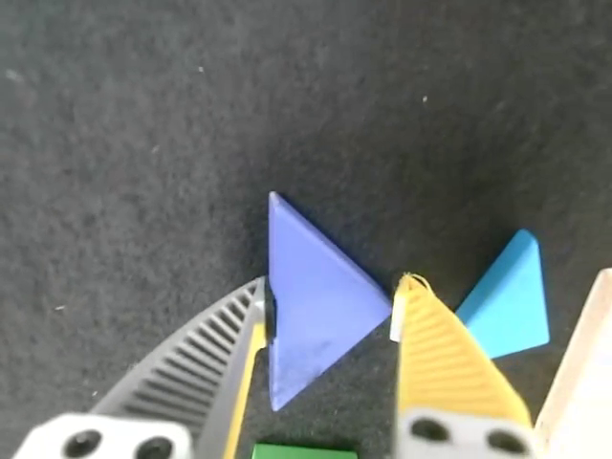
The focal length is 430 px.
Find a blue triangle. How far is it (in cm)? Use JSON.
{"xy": [330, 305], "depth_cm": 10.9}
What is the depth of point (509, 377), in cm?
12.7
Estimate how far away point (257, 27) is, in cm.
8.3
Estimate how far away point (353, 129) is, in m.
0.09
